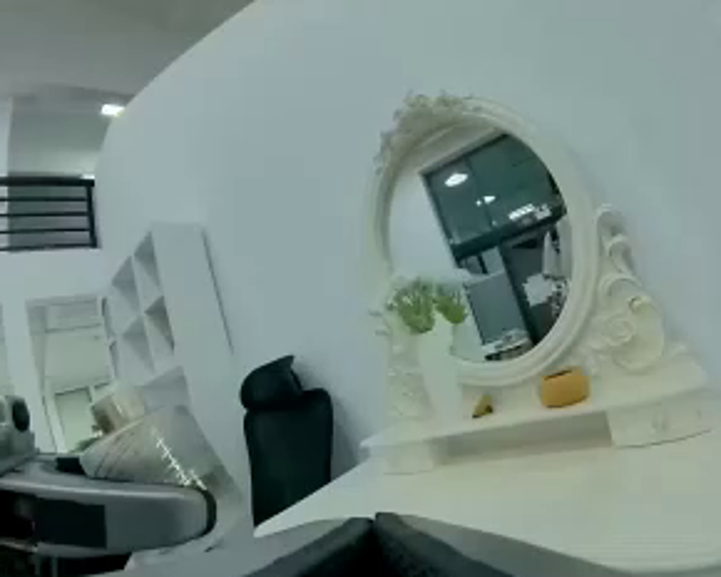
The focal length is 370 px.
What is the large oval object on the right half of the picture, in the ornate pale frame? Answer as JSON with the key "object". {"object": "mirror"}
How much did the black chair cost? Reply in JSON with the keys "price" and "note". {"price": null, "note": "The photo doesn't show what the chair cost, so I can't tell."}
Tell me how far into the scene the dressing table at pixel <632, 508> sits, measured from the camera. Measure in inches. Leave out the unit. 14.0
Depth to point <677, 100>, please. Measure in inches. Leave out the unit. 21.5
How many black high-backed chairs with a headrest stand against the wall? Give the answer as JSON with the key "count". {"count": 1}
